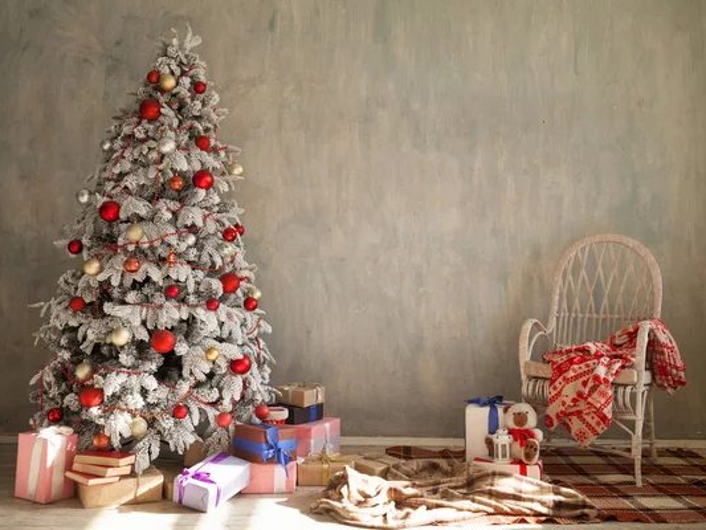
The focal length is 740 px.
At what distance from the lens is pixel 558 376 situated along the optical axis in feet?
10.4

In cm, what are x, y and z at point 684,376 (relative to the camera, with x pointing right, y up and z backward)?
(156, -53, -349)

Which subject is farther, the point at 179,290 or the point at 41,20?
the point at 41,20

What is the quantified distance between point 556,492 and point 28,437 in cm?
199

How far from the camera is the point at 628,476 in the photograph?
3172 mm

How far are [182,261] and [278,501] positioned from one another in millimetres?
1022

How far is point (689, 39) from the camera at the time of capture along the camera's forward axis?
3914 mm

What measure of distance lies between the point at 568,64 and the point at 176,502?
2.88 m

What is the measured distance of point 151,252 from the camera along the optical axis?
3.02 meters

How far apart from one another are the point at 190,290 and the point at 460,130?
1.74m

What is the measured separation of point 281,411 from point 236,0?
2178 millimetres

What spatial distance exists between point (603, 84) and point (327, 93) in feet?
4.78

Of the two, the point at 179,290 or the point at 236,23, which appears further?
the point at 236,23

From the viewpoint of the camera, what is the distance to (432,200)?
12.9 ft

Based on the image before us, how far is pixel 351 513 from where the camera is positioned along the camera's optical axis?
8.56ft

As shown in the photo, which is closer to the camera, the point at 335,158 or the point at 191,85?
the point at 191,85

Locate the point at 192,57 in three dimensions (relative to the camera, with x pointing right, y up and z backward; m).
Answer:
(-0.68, 0.88, -3.18)

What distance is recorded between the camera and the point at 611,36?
3.92m

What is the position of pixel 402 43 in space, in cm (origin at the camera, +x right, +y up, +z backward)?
(26, 117, -394)

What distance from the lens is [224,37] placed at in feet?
13.0

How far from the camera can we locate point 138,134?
3.05 metres
